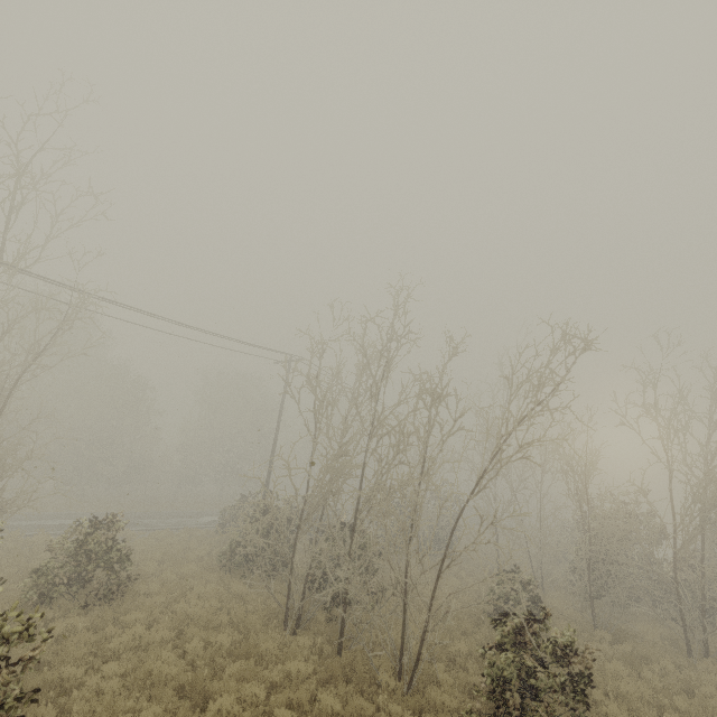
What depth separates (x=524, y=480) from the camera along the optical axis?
73.7 ft

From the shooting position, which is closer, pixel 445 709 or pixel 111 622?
pixel 445 709

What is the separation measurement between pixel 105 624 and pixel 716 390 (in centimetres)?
2455

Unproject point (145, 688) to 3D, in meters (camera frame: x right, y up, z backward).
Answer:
(-4.70, -7.27, -7.90)

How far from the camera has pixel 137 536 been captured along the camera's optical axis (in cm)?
2123

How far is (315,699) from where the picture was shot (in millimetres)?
8547

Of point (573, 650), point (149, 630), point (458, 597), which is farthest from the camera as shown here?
point (458, 597)

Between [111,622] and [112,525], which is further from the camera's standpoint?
[112,525]

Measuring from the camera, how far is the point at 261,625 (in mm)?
10852

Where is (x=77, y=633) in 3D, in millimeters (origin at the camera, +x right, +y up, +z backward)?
(-7675, -7522, -9805)

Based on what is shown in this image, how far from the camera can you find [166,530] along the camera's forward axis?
22.5m

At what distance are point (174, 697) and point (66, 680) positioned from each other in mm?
2545

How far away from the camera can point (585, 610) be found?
16844 mm

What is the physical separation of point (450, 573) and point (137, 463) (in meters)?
31.7

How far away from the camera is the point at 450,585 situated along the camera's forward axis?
59.2 ft

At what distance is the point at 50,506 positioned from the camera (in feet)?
89.7

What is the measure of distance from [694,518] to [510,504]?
1022 centimetres

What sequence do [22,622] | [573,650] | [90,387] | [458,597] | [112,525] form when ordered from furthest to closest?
1. [90,387]
2. [458,597]
3. [112,525]
4. [573,650]
5. [22,622]

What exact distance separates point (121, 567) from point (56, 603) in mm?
1743

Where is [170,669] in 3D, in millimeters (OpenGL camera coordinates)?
(-4343, -7195, -8297)

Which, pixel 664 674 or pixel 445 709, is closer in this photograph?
pixel 445 709

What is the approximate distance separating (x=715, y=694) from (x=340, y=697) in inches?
425

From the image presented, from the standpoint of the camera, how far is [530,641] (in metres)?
7.81
